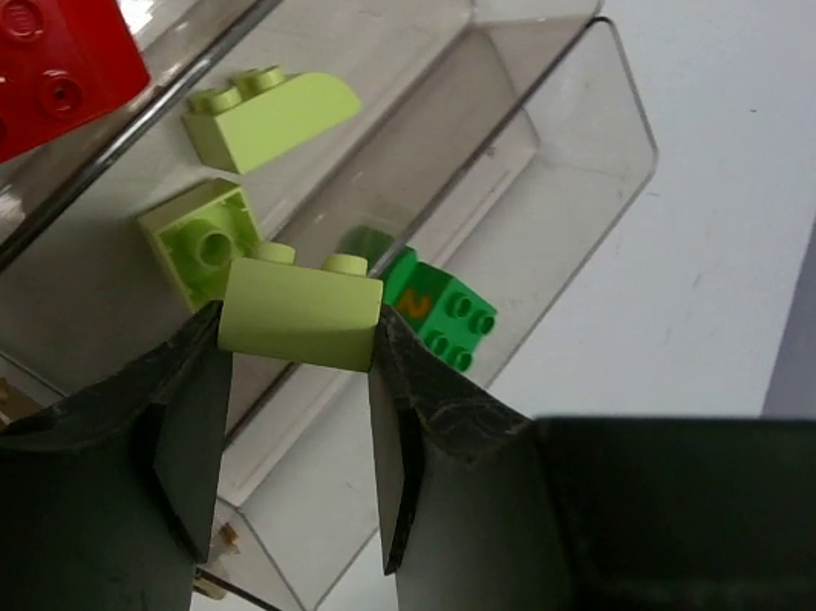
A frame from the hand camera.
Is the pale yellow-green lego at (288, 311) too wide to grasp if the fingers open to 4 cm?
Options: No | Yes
No
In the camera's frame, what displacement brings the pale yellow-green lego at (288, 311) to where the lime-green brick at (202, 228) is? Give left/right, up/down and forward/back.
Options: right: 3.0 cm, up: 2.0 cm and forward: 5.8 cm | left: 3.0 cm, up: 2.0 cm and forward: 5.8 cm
left: 3.0 cm, up: 2.0 cm and forward: 5.8 cm
